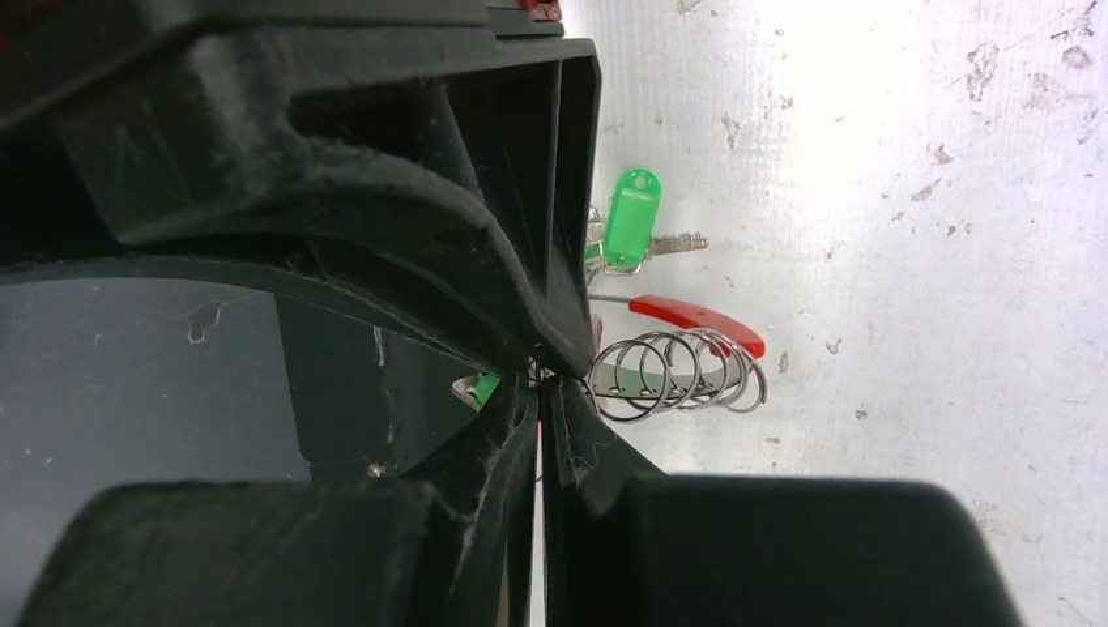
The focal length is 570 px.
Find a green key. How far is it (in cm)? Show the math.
Pixel: (636, 199)
Opposite edges: (619, 270), (644, 170)
Size in the image = sqrt((644 - 619)**2 + (270 - 170)**2) = 103 px
Actual size ~ 4.9 cm
Distance = focal length * actual size / size in the image = 570 * 4.9 / 103 = 27.1 cm
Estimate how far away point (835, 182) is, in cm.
25.5
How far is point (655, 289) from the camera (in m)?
0.288
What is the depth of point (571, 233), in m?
0.140
